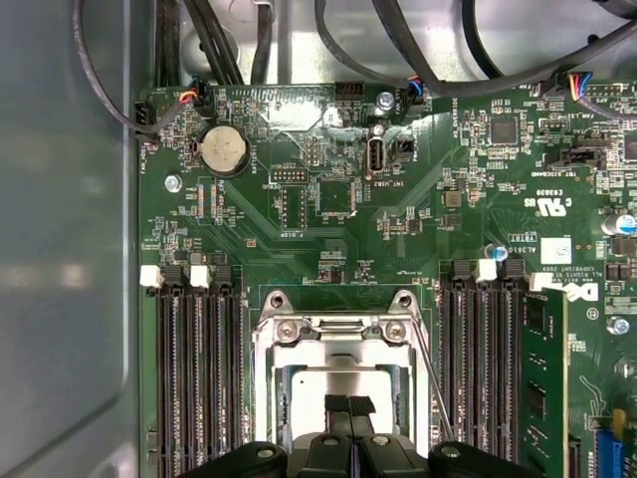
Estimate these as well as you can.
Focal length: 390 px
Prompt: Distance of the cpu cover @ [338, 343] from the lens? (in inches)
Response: About 6.6 inches from the camera.

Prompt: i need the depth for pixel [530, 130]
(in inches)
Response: Its depth is about 6.8 inches.

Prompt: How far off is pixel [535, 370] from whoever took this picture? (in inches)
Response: Depth: 6.1 inches.

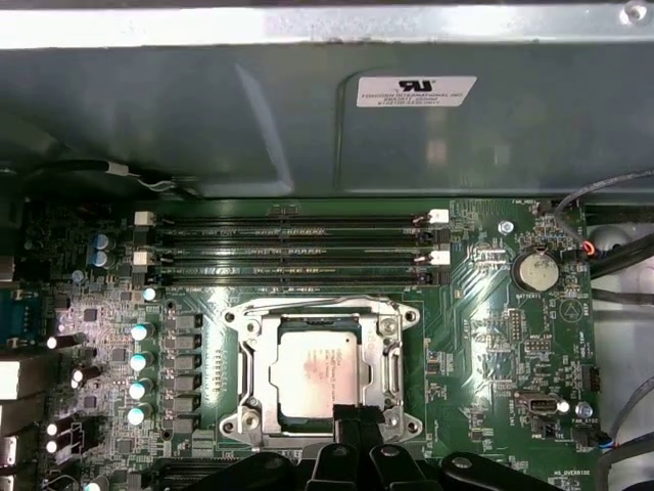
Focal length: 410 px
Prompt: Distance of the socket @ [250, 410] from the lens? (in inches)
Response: About 7.9 inches from the camera.

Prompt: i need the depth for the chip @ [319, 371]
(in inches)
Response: Its depth is about 7.9 inches.

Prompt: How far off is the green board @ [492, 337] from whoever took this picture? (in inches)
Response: Depth: 8.3 inches.

